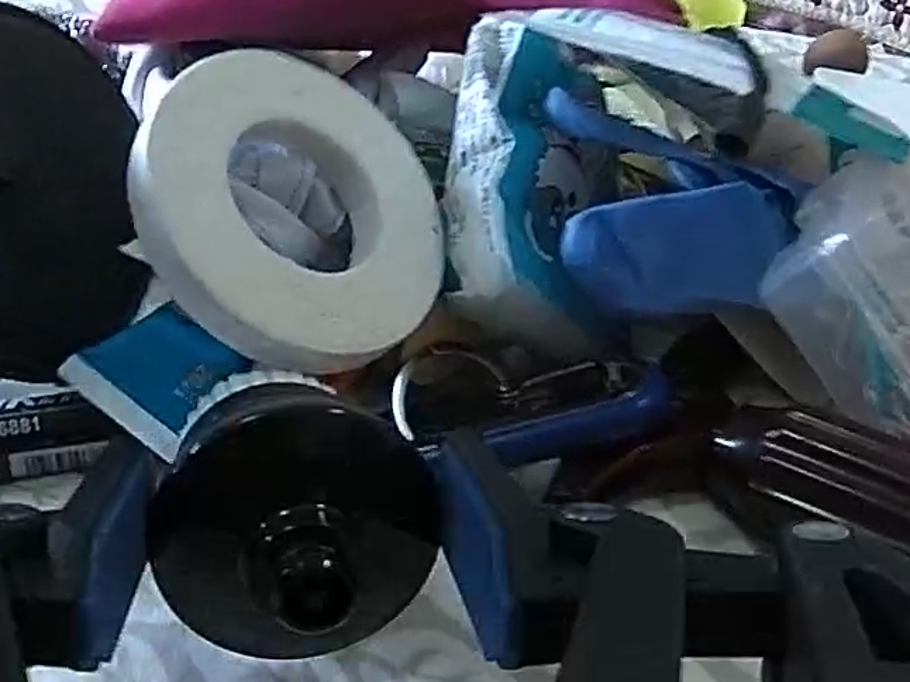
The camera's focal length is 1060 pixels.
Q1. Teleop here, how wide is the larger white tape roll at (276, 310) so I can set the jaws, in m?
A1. 0.051

